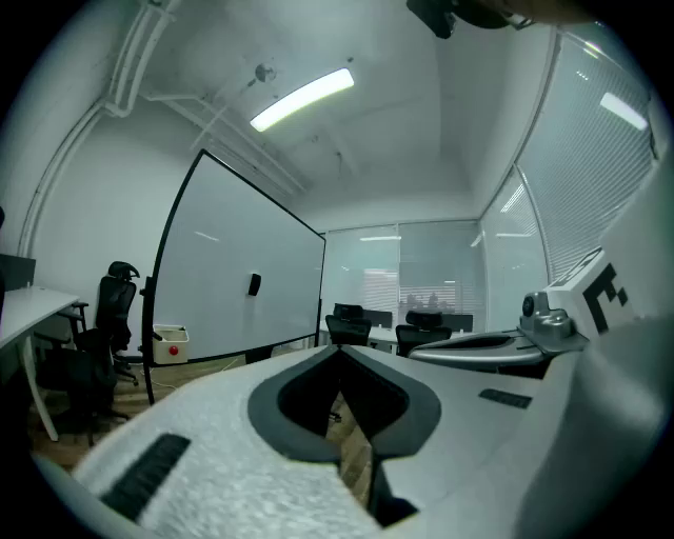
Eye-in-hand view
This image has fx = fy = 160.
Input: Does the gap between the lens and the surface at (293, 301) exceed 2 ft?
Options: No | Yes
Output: Yes
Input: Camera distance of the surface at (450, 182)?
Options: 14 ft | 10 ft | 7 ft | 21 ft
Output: 7 ft
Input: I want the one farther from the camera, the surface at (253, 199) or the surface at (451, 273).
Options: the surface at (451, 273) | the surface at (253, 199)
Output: the surface at (451, 273)
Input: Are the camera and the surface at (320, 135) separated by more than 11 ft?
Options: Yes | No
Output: No
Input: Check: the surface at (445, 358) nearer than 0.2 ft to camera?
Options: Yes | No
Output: No
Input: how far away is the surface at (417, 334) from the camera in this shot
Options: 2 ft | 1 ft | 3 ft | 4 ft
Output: 4 ft
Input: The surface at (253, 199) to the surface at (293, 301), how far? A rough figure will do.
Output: 2 ft
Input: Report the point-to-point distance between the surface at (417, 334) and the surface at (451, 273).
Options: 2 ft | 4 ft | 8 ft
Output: 4 ft
